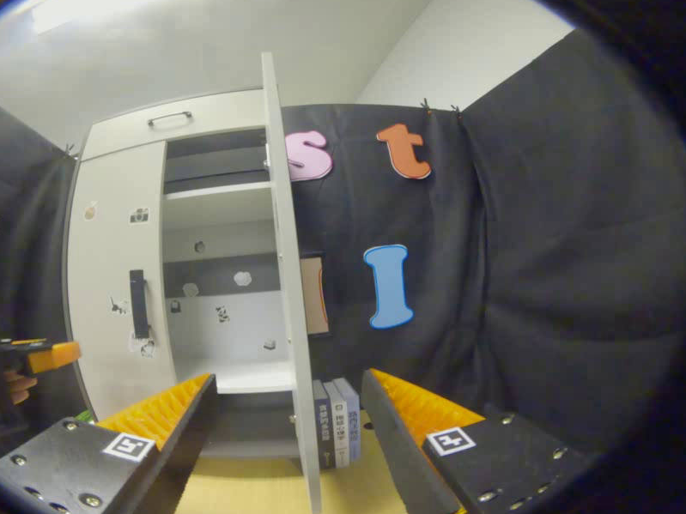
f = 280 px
Q: distance between the surface at (x=429, y=259) and the surface at (x=227, y=445), in cm?
A: 92.5
Q: Straight-line distance, the surface at (x=206, y=136) to the surface at (x=79, y=328), in cm?
A: 53.9
Q: What's the depth of the surface at (x=227, y=445) in this frame, in cm?
A: 50.9
Q: Report the point-to-point distance between the surface at (x=365, y=447) and the surface at (x=59, y=263). Use cm.
A: 95.2
Q: The surface at (x=206, y=136) further away than the surface at (x=429, y=259)? Write 1 for yes and 0 for no.
A: 0
Q: Tell me the distance between the camera and the surface at (x=120, y=367). Use cm.
A: 32.8
